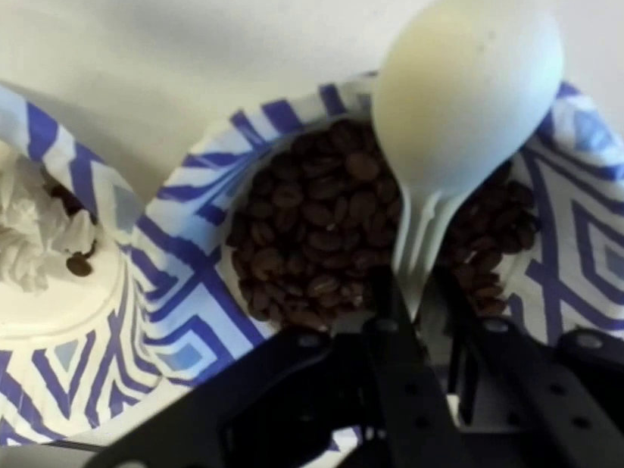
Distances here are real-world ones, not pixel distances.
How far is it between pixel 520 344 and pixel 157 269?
0.288 ft

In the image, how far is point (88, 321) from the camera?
0.202 m

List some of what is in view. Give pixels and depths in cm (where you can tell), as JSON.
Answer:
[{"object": "matching bowl", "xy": [67, 385], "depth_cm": 19.7}, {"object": "white spoon", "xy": [469, 86]}]

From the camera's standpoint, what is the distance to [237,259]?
0.570 feet

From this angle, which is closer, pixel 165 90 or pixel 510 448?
pixel 510 448

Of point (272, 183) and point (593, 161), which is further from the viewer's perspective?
point (272, 183)

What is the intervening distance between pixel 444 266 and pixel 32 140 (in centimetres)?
11.5

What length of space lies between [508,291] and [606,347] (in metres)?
0.076

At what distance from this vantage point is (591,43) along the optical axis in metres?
0.148

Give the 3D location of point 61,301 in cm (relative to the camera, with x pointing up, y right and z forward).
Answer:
(-2.5, -9.1, 20.0)

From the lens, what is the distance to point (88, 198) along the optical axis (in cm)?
13.4

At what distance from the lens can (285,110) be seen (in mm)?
109

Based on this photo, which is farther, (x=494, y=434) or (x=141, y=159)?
(x=141, y=159)

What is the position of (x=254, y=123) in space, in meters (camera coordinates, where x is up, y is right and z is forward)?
(0.022, -0.012, 0.111)

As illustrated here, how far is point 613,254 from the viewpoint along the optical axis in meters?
0.151

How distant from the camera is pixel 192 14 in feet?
0.469

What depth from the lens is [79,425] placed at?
0.628 ft

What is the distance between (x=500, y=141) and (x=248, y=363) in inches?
2.86
